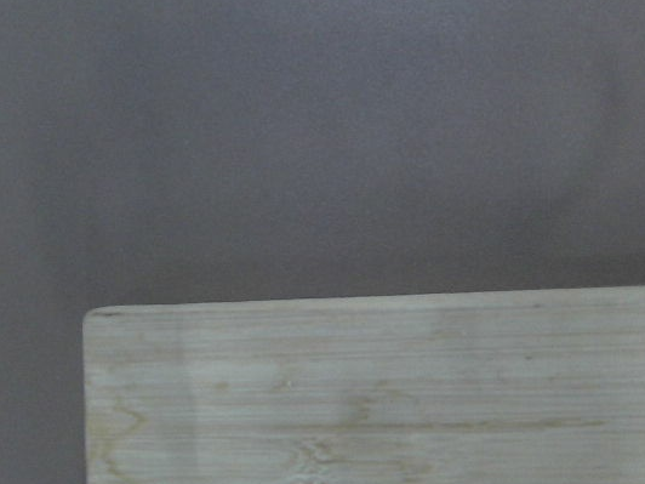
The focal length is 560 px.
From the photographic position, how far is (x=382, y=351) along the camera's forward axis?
0.180m

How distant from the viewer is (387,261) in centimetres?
19.5

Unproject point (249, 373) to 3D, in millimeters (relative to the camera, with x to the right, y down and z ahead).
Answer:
(-24, 43, 183)

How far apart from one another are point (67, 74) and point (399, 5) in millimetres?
125

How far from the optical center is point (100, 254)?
20.3 cm

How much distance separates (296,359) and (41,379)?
3.82 inches

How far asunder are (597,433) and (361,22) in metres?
0.157

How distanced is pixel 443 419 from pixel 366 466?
29 millimetres

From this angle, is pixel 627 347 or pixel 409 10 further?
pixel 409 10

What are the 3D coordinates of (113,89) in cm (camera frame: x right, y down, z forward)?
(-7.7, -5.7, 20.6)

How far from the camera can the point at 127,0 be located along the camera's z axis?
20.7 centimetres

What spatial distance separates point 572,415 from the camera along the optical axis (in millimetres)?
175

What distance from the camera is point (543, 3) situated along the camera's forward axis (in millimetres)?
196

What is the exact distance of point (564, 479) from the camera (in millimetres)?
175

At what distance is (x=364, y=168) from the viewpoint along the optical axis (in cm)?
19.8

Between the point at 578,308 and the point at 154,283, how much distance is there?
0.143 meters

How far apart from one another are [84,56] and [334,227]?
11.3cm

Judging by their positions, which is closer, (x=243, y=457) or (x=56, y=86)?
(x=243, y=457)

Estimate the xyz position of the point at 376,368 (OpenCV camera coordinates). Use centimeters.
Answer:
(1.7, 4.0, 18.0)

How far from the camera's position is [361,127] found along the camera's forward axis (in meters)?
0.198
